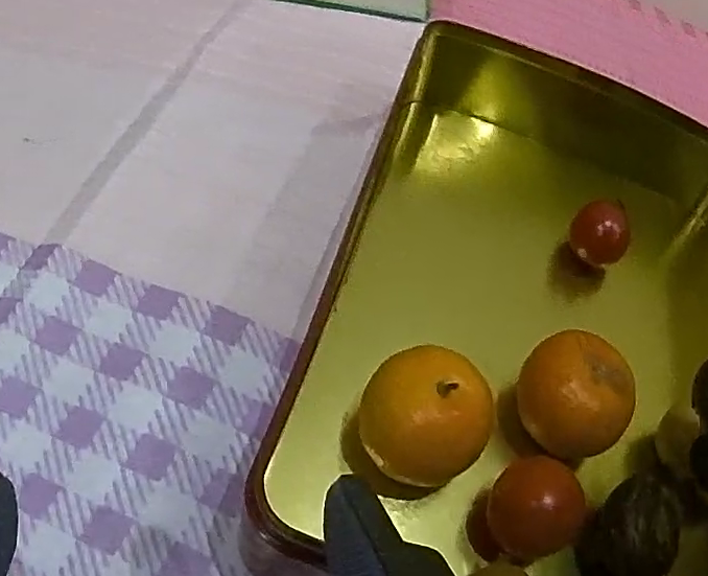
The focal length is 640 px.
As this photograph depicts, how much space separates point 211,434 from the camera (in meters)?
0.194

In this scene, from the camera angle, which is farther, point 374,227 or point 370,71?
point 370,71

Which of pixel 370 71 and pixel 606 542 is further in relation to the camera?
pixel 370 71

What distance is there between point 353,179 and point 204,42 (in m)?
0.123

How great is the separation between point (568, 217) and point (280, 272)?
139mm

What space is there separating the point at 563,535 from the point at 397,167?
16.7cm

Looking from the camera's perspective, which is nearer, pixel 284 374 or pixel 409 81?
pixel 284 374

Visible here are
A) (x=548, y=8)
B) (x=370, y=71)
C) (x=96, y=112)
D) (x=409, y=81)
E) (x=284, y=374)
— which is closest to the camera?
(x=284, y=374)

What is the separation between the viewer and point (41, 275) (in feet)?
0.706

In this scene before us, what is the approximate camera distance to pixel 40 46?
30.3 centimetres

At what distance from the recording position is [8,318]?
0.665 ft

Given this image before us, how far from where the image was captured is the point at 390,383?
0.184m

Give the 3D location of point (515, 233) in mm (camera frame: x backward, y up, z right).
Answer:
(-272, 23, 70)

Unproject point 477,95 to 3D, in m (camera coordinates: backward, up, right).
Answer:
(-0.304, 0.092, 0.064)

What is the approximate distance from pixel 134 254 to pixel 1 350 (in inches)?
2.42

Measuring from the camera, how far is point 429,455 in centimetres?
17.7

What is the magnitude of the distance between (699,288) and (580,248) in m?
0.078

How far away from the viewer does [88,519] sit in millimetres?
169

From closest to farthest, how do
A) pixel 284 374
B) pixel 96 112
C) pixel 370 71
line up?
1. pixel 284 374
2. pixel 96 112
3. pixel 370 71

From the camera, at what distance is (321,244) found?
0.248 meters

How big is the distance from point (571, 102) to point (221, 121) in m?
0.168

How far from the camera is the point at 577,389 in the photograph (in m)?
0.194

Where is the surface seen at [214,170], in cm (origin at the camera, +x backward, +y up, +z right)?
(-26.2, 4.9, -5.7)
